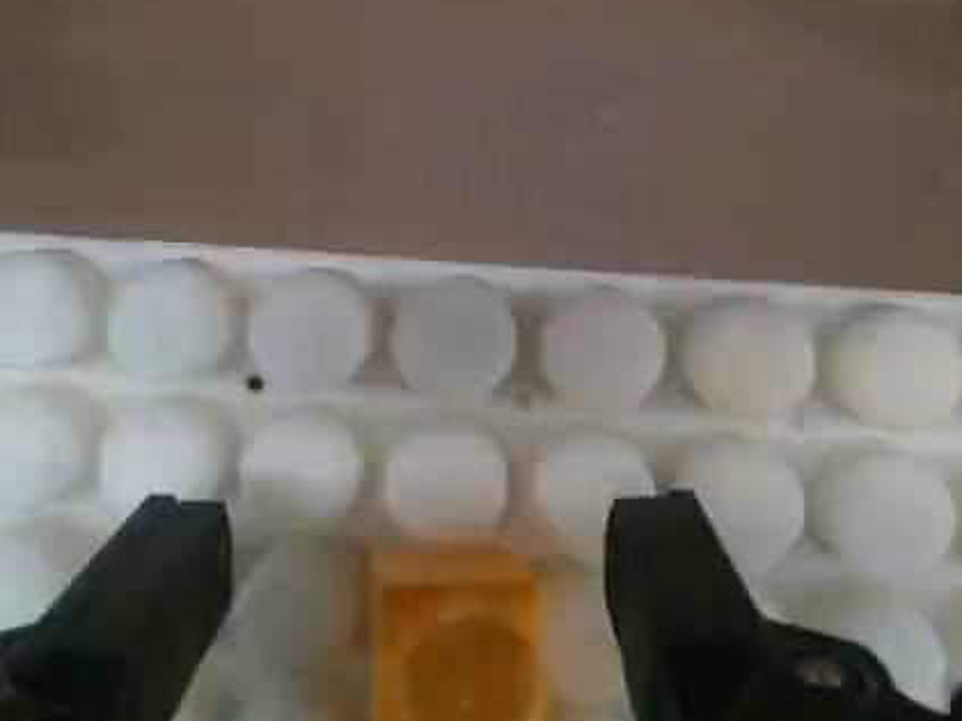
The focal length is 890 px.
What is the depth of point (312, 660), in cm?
19.3
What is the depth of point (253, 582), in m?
0.193
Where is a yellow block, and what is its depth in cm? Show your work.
Location: (456, 653)
Opposite edges: (372, 656), (543, 656)
Span in pixels = 543 − 372 = 171 px
Actual span ≈ 3.1 cm
Distance from the camera = focal length × actual span / span in pixels = 890 × 3.1 / 171 = 16.1 cm
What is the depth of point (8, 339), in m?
0.193
